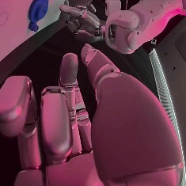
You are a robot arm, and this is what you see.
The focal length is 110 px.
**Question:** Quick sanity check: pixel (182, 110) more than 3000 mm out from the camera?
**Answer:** No

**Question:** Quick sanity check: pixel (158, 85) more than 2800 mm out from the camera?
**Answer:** No

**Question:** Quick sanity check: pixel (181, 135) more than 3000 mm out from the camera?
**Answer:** No

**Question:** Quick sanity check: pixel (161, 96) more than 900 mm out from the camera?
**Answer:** Yes

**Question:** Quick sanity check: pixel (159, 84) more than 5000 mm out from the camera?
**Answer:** No

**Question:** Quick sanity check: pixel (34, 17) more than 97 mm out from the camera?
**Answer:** Yes

